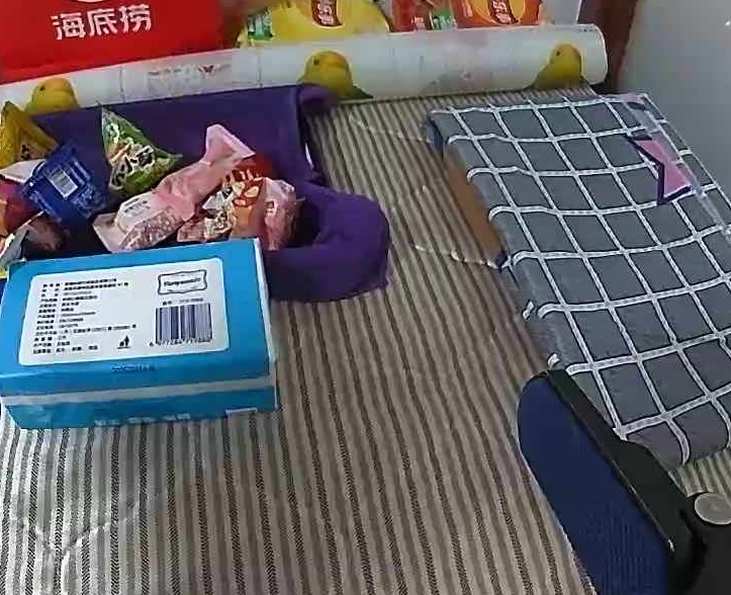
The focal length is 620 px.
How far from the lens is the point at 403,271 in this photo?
430mm

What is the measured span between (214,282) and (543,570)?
0.237m

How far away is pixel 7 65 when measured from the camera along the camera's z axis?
1.604 ft

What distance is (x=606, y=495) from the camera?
88mm

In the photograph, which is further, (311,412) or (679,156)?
(679,156)

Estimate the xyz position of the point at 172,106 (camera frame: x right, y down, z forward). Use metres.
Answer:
(-0.164, -0.161, 0.496)

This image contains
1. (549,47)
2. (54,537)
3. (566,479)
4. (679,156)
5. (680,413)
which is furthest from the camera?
(549,47)

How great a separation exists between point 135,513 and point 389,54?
0.425 m

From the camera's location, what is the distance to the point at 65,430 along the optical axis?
0.329m

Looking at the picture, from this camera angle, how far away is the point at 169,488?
31.2 cm

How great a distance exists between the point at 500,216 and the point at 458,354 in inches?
3.85

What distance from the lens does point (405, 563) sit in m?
0.299

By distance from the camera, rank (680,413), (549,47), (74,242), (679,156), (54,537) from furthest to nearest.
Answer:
(549,47)
(679,156)
(74,242)
(680,413)
(54,537)

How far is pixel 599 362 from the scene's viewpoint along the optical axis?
0.347m

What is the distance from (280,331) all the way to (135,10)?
32.1 centimetres

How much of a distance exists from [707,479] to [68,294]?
1.280ft

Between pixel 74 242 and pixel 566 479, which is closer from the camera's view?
pixel 566 479

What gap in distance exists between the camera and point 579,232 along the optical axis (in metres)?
0.423

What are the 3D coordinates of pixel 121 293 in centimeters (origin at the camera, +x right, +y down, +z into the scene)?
(-13.2, 0.0, 32.3)

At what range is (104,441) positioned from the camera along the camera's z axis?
0.329m

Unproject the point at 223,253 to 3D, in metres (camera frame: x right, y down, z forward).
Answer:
(-0.080, -0.025, 0.349)

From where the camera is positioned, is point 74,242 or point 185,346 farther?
point 74,242

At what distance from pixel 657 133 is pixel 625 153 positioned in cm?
4.7
